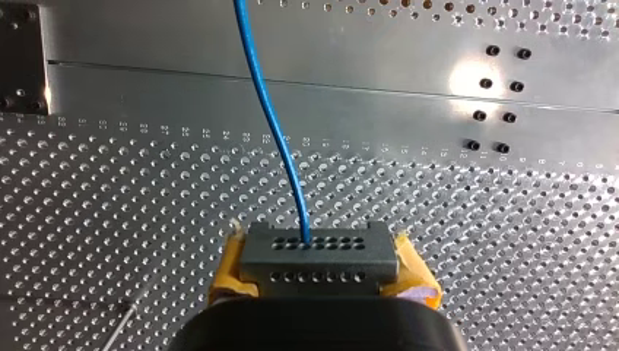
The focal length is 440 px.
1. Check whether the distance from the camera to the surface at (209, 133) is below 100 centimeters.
Yes
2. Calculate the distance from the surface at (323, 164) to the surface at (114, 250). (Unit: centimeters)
Close to 24 centimeters.
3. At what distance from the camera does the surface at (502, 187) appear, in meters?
The depth is 0.46 meters.
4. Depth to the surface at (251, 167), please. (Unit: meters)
Estimated at 0.45 meters.
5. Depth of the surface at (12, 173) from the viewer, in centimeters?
Around 45 centimeters.
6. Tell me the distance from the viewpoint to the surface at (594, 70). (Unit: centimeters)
Estimated at 42 centimeters.
